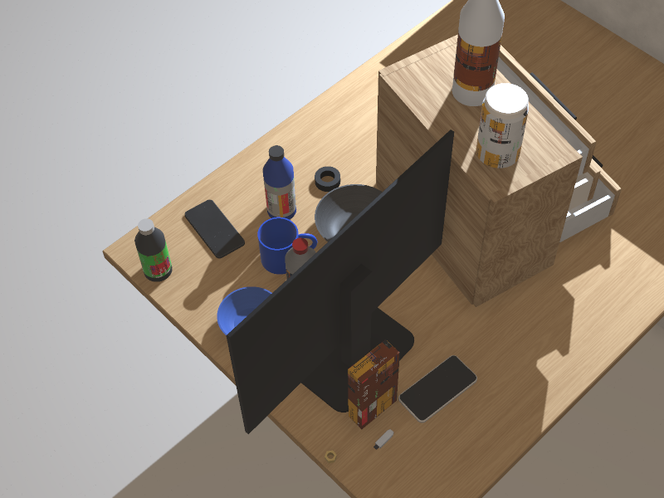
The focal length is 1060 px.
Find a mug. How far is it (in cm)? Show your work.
Position in the image: (278, 242)
Edge pixels: (261, 260), (297, 228)
Span in pixels = √((297 − 261)² + (260 − 228)²) = 48 px
Physical span ≈ 9.7 cm
Depth = focal length × physical span ÷ span in pixels = 1060 × 9.7 ÷ 48 = 214.2 cm
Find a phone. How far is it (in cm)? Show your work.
Position in the image: (214, 228)
Edge pixels: (202, 238), (227, 218)
Span in pixels = √((227 − 202)² + (238 − 218)²) = 32 px
Physical span ≈ 6.7 cm
Depth = focal length × physical span ÷ span in pixels = 1060 × 6.7 ÷ 32 = 221.9 cm
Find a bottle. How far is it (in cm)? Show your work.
Position in the image: (279, 184)
Edge pixels: (264, 183), (294, 181)
Span in pixels = √((294 − 264)² + (183 − 181)²) = 30 px
Physical span ≈ 6.0 cm
Depth = focal length × physical span ÷ span in pixels = 1060 × 6.0 ÷ 30 = 212.0 cm
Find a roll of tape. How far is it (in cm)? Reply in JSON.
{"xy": [327, 173], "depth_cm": 228.7}
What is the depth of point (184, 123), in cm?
359.1
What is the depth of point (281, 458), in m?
2.886
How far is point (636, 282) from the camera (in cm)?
212.4
